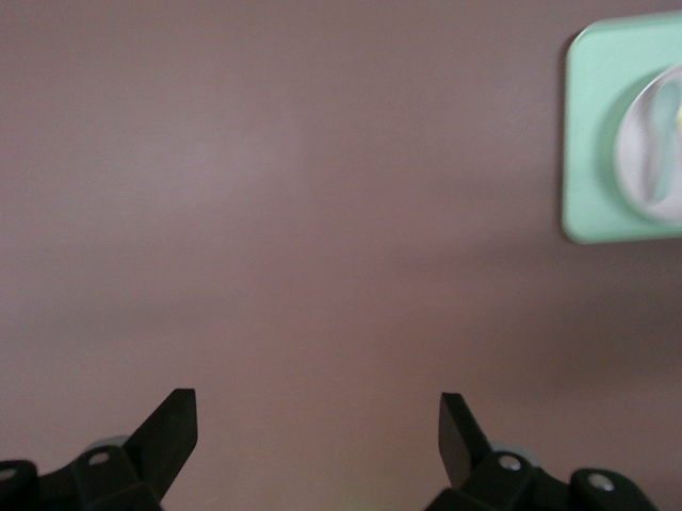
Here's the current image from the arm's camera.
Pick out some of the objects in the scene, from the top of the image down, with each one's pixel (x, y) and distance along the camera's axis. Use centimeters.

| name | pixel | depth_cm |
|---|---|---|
| mint green tray | [610, 63] | 50.4 |
| light green spoon | [666, 101] | 50.9 |
| white plate | [632, 149] | 52.1 |

